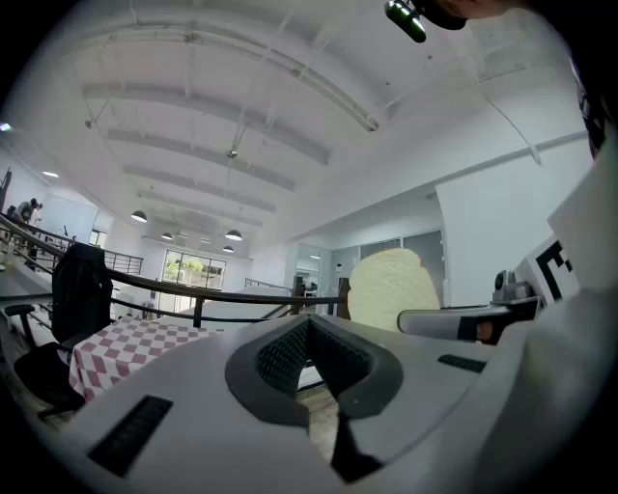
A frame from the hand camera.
Q: What depth would a depth sensor at the camera report for the surface at (287,124)?
A: 2.02 m
Q: I'd like to know which is nearer the camera: the surface at (195,243) or the surface at (189,137).
A: the surface at (189,137)
Q: What's the z-distance of the surface at (280,155) from the camera?
A: 2.77 m
Q: Say the depth of the surface at (358,198).
A: 1.82 m
Q: Give me the depth of the surface at (417,145).
A: 1.20 m
Q: Distance of the surface at (280,155) relative to the surface at (195,243)?
A: 5.64 m
Q: Estimate how far from the lens the surface at (401,153) is.
A: 1.36 m
